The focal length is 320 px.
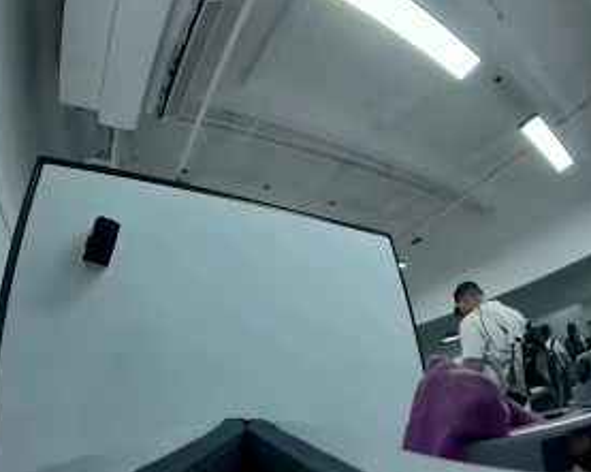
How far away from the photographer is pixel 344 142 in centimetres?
325.0

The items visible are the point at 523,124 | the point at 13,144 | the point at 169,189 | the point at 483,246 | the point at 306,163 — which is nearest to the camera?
the point at 169,189

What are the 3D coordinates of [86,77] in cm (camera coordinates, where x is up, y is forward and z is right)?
(91.8, 148.9, -113.2)

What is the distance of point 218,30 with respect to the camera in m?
2.023

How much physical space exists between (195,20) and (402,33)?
1.101m

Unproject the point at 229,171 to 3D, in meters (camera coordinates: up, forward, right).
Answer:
(0.736, 3.580, -0.736)

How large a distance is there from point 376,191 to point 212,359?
3957 millimetres

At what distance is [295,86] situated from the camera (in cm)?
258.0

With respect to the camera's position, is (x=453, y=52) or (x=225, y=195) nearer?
(x=225, y=195)

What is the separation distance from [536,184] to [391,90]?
3.006m

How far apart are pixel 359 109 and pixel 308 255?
2.359 m

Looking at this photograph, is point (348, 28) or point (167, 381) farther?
point (348, 28)

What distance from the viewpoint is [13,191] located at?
1490 millimetres

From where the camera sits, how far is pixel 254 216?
904 mm

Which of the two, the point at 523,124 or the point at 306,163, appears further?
the point at 306,163

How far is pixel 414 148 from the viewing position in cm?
348.1

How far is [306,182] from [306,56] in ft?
5.790

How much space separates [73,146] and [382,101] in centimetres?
280.2

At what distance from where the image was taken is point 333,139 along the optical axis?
3190mm

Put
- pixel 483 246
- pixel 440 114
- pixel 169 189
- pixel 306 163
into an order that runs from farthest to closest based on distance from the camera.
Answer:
pixel 483 246, pixel 306 163, pixel 440 114, pixel 169 189

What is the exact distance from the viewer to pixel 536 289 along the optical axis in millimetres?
4292

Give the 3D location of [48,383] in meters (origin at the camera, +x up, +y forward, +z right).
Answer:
(-0.259, 0.430, -0.429)

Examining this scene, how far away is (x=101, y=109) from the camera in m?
1.696
